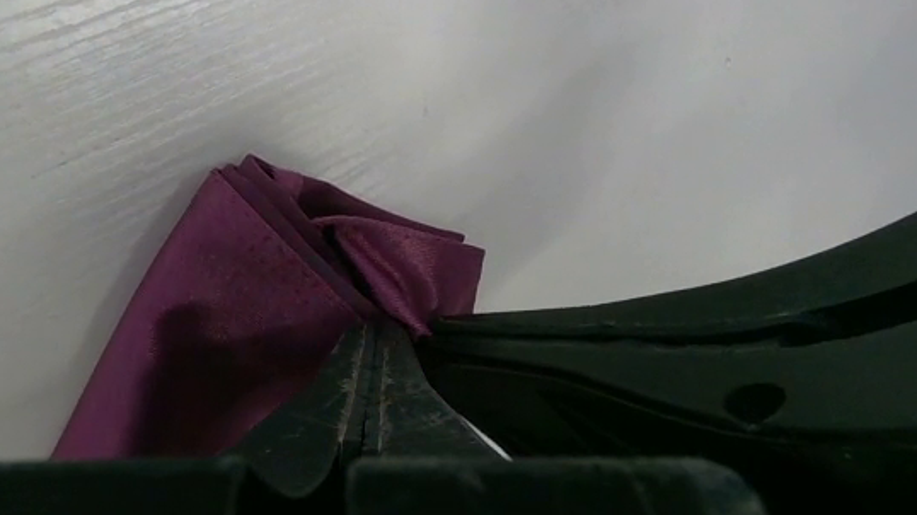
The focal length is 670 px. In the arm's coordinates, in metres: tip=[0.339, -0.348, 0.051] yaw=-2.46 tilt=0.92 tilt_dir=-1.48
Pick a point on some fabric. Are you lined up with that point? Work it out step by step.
Fabric: pixel (275, 260)
Going straight down, the gripper lands at: (300, 308)
Gap right in the image ≈ -0.017 m
Gap up in the image ≈ 0.017 m
Image right, in the arm's axes = (cos(yaw), sin(yaw)) = (cos(-2.46), sin(-2.46)) = (-0.777, -0.630)
Image up, in the arm's axes = (-sin(yaw), cos(yaw)) = (0.630, -0.777)
Move = gap right × image right + gap up × image up = -0.017 × (-0.777, -0.630) + 0.017 × (0.630, -0.777) = (0.024, -0.002) m
New position = tip + move = (0.339, -0.348) + (0.024, -0.002) = (0.363, -0.350) m
Length of the move = √(0.024² + (-0.002)²) = 0.024 m
Lined up (within 0.02 m)? 0.024 ≥ 0.02, so no
